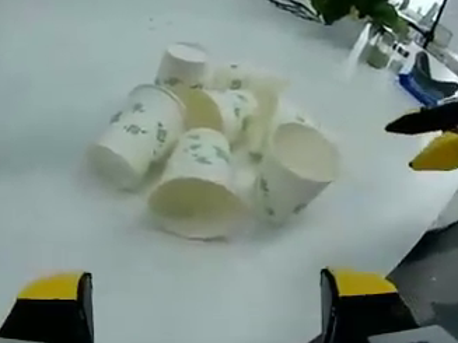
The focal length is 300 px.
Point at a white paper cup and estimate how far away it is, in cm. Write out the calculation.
Location: (301, 161)
Edge pixels: (274, 222), (316, 131)
Size in the image = √((316 - 274)² + (222 - 131)²) = 100 px
Real size ≈ 9.5 cm
Depth = focal length × real size / size in the image = 300 × 9.5 / 100 = 28.5 cm
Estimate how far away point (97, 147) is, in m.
0.25
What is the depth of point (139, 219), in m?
0.25
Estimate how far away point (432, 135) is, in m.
0.54
